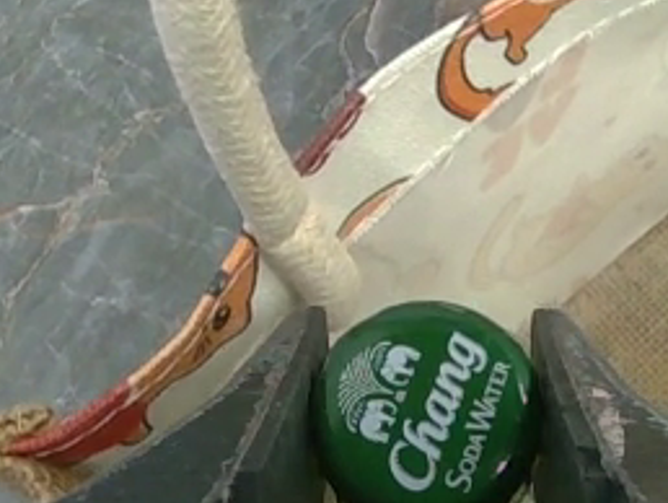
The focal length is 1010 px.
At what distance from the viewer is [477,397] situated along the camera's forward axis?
11.4cm

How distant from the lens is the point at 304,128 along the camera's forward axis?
0.325m

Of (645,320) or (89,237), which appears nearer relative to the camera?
(645,320)

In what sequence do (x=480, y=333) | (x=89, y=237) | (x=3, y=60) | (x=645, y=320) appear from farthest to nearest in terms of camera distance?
(x=3, y=60), (x=89, y=237), (x=645, y=320), (x=480, y=333)

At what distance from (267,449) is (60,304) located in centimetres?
23.0

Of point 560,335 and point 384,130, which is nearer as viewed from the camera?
point 560,335

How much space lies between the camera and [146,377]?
0.143 metres

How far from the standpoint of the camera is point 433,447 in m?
0.113

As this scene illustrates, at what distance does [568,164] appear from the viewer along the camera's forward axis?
226mm

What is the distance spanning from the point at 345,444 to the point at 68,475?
0.063 metres

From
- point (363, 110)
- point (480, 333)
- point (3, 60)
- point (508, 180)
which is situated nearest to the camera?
point (480, 333)

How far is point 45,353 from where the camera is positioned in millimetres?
309

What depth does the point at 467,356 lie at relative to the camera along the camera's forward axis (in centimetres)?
11.6

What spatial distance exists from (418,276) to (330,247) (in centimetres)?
5.3

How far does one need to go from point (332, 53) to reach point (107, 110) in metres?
0.076

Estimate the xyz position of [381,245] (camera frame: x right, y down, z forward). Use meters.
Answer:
(0.009, -0.001, 0.182)

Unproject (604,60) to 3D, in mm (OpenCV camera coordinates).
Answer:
(54, -38, 195)

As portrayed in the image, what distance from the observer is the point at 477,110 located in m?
0.176

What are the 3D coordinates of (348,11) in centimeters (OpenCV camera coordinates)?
(0.5, -8.1, 33.9)

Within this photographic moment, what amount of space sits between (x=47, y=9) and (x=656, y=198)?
0.216m

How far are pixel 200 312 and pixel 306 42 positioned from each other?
0.675ft

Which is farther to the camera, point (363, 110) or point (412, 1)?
point (412, 1)

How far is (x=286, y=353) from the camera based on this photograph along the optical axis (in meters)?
0.128
